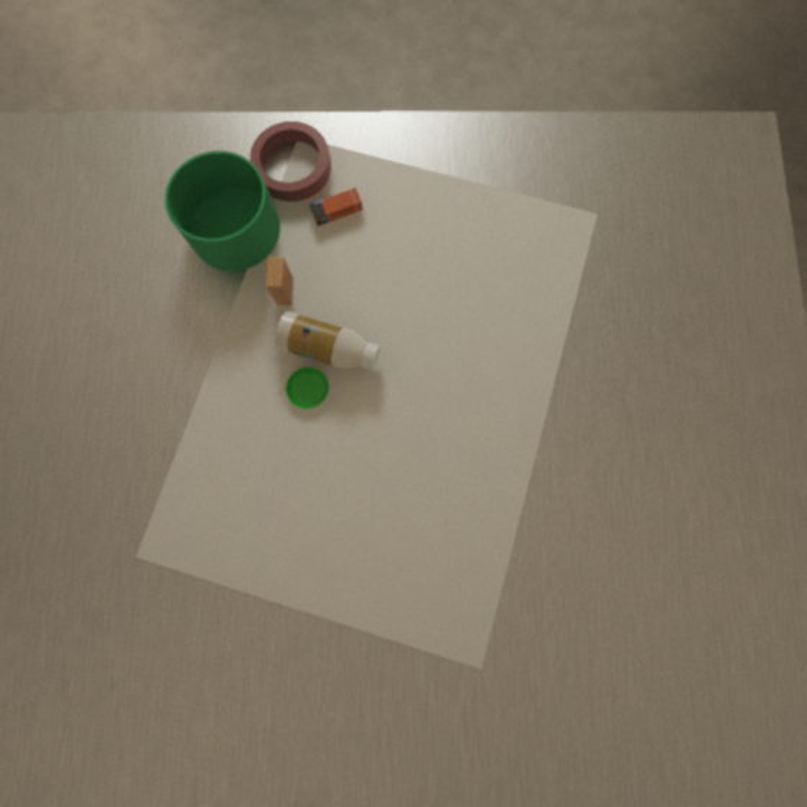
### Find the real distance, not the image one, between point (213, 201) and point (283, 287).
About 17.9 centimeters

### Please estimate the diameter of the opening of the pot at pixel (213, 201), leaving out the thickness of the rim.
About 10.9 centimeters

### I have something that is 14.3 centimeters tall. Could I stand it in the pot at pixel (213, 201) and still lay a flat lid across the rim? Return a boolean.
False

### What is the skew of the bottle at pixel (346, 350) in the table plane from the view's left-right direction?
About 18 degrees

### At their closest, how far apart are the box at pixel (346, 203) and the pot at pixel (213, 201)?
About 4.2 centimeters

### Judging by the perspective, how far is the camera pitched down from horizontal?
About 78 degrees

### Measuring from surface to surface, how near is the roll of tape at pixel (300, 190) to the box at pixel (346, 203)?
About 2.0 centimeters

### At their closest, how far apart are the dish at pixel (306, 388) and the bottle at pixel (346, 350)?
About 0.9 centimeters

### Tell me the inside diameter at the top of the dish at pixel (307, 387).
About 4.9 centimeters

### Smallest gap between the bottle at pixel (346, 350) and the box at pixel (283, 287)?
About 1.8 centimeters

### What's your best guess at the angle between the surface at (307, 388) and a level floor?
About 0 degrees

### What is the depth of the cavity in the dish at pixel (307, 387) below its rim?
About 0.6 centimeters

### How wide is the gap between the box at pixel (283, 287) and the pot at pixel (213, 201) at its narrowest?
About 3.2 centimeters

